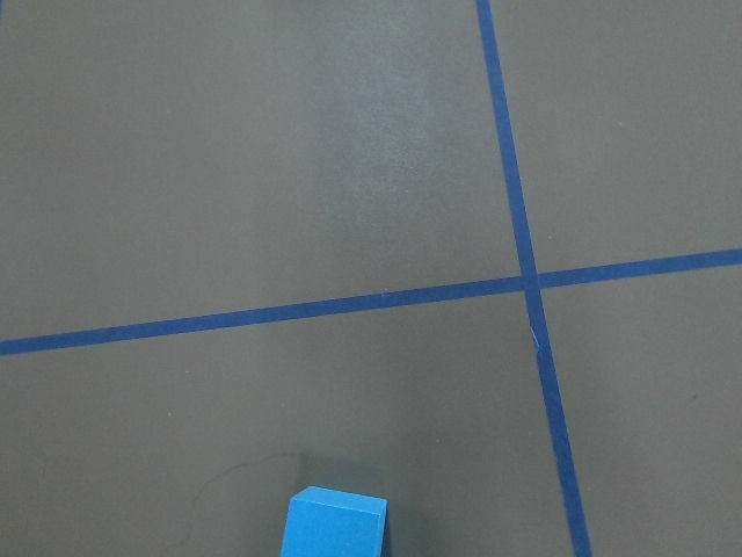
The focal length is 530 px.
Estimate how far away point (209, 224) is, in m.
0.349
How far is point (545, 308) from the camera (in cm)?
32.2
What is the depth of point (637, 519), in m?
0.287
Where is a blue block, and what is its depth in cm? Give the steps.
Location: (335, 526)
Edge pixels: (285, 521), (386, 521)
Span in pixels = 386 - 285 = 101 px
Physical span ~ 4.6 cm
Depth = focal length * physical span / span in pixels = 530 * 4.6 / 101 = 24.1 cm
